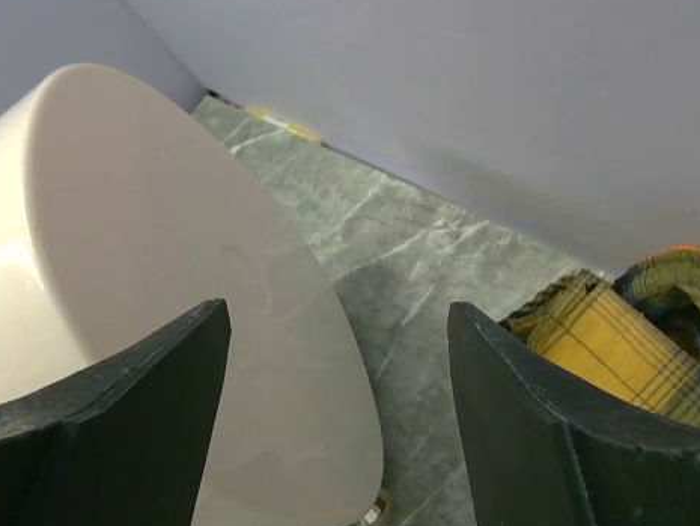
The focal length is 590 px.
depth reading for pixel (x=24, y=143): 7.6 inches
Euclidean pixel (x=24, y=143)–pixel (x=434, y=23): 6.6 inches
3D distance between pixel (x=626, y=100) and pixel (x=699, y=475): 7.5 inches
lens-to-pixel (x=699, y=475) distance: 1.7 inches
